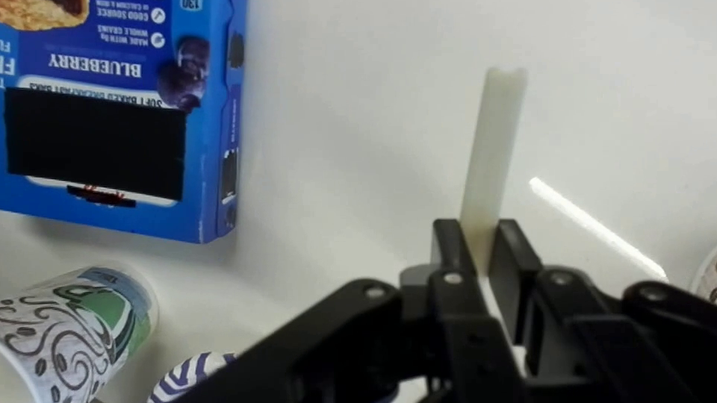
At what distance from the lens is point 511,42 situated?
276 millimetres

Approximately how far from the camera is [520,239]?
0.496ft

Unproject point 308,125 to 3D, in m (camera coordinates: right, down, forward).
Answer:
(-0.028, -0.043, 0.308)

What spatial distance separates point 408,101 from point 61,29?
0.178m

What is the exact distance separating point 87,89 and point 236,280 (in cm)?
13.6

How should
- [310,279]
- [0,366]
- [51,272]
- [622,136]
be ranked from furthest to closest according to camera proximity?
[51,272] > [310,279] > [622,136] > [0,366]

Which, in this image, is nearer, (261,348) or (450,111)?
(261,348)

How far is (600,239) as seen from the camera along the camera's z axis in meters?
0.288

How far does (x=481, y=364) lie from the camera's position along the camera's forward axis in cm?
9.0

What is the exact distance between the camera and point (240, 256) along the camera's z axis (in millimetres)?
335

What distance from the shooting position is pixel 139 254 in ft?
1.146

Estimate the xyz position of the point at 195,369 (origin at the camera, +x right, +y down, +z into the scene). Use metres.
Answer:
(-0.094, 0.097, 0.318)

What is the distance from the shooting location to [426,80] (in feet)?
0.947

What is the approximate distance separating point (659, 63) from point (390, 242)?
0.544 feet

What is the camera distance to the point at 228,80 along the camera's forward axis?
287 mm

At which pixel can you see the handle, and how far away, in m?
[495,139], 0.158 m

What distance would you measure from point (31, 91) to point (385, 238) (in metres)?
0.202

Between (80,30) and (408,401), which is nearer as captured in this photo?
(80,30)
